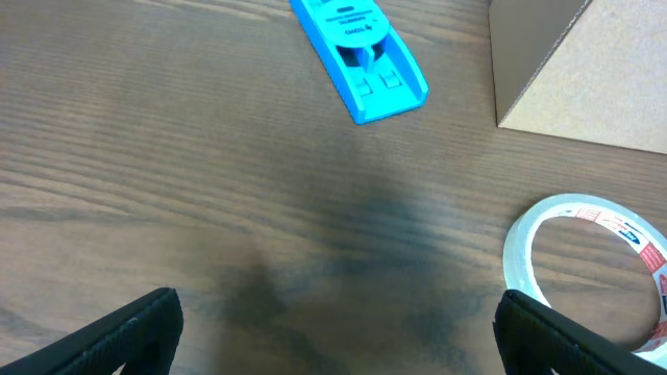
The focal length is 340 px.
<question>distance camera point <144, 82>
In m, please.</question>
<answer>Estimated at 0.234 m.</answer>
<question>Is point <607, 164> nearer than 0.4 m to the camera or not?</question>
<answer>yes</answer>
